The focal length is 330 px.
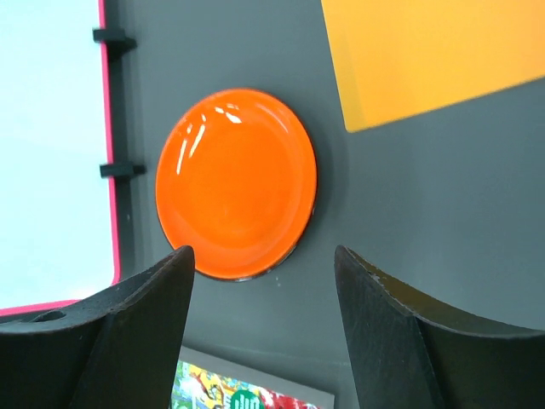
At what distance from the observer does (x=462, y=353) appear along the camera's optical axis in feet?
0.17

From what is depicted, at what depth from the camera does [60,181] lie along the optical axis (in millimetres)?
317

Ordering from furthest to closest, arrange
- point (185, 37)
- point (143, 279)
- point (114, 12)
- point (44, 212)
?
1. point (114, 12)
2. point (185, 37)
3. point (44, 212)
4. point (143, 279)

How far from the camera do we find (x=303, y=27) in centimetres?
27.4

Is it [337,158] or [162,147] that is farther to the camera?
[162,147]

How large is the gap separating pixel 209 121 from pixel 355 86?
0.12 m

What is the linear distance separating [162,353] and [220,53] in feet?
0.92

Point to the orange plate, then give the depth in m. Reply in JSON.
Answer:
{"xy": [236, 182], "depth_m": 0.278}

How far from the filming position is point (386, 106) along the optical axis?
0.788ft

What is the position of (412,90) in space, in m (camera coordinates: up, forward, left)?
(0.082, 0.233, -0.098)

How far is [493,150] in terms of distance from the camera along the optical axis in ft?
0.69

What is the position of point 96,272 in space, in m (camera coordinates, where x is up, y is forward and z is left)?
(-0.061, 0.311, 0.165)

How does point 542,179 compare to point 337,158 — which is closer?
point 542,179

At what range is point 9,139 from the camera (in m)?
0.31

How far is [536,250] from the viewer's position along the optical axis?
0.648ft

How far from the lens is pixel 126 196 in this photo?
0.35 meters

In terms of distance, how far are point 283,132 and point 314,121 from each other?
30mm

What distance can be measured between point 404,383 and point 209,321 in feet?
0.81
